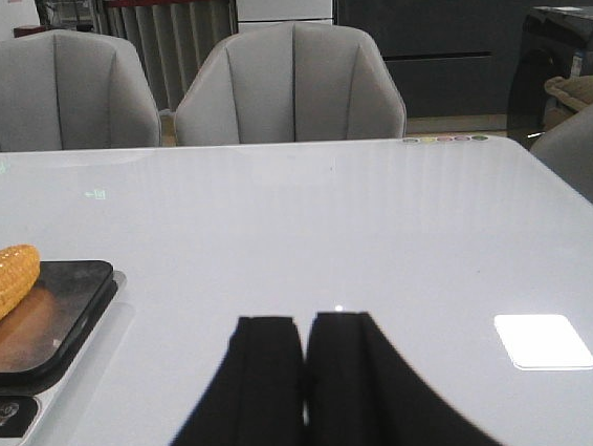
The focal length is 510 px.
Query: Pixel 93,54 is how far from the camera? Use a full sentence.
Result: The depth at pixel 93,54 is 44.2 in.
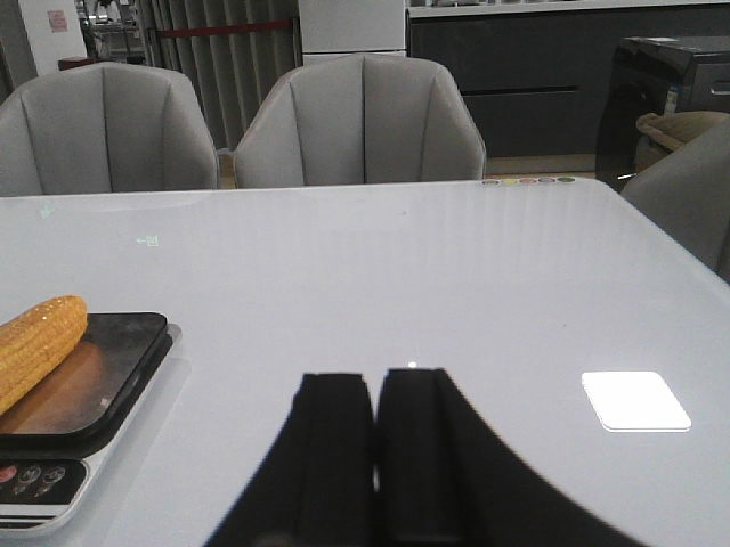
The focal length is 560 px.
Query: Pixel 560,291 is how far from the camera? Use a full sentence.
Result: The depth at pixel 560,291 is 21.3 in.
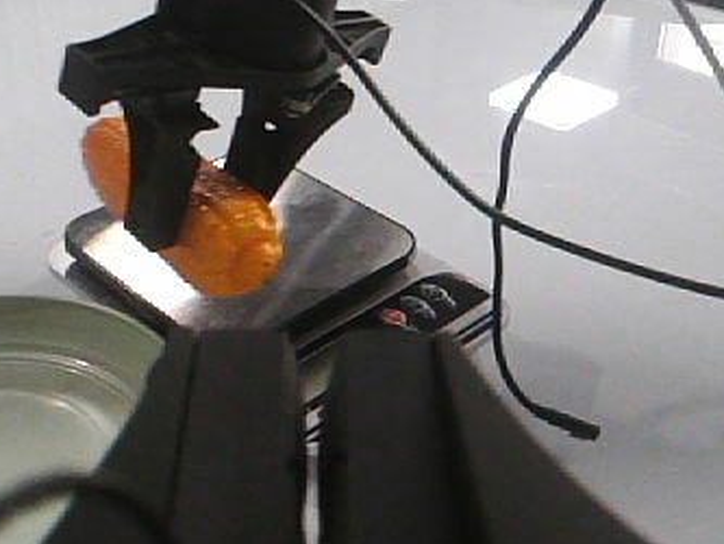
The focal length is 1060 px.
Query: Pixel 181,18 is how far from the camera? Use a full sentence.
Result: The depth at pixel 181,18 is 15.3 in.
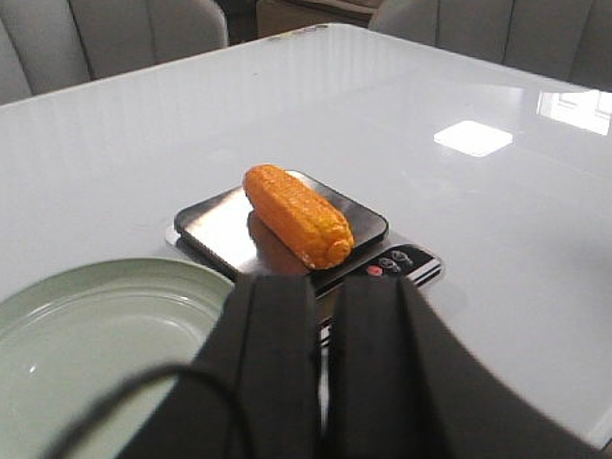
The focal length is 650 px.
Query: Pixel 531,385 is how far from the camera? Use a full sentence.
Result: The depth at pixel 531,385 is 17.3 in.
